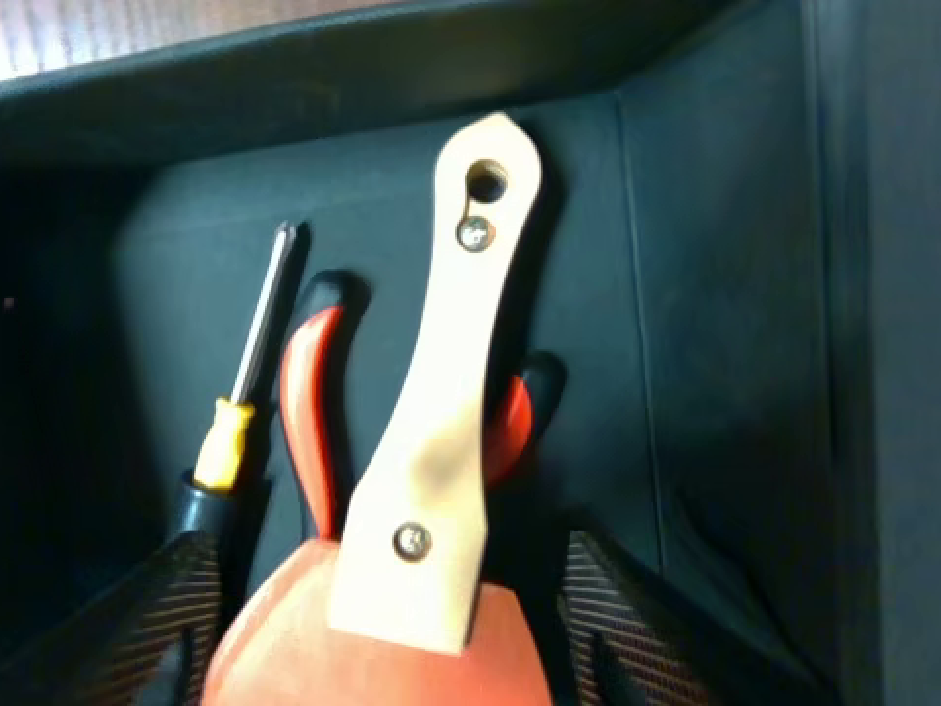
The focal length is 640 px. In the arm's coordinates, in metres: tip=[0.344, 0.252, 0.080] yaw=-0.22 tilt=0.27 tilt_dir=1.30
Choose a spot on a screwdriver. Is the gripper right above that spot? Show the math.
Screwdriver: pixel (222, 452)
Where the gripper would land: (384, 419)
Gap right in the image ≈ -0.046 m
Gap up in the image ≈ -0.007 m
Image right, in the arm's axes = (cos(yaw), sin(yaw)) = (cos(-0.22), sin(-0.22)) = (0.976, -0.218)
Image up, in the arm's axes = (-sin(yaw), cos(yaw)) = (0.218, 0.976)
Move = gap right × image right + gap up × image up = -0.046 × (0.976, -0.218) + (-0.007) × (0.218, 0.976) = (-0.046, 0.003) m
Target = tip + move = (0.344, 0.252) + (-0.046, 0.003) = (0.298, 0.255) m
Length of the move = √((-0.046)² + 0.003²) = 0.046 m
Lined up (within 0.02 m)? 0.046 ≥ 0.02, so no
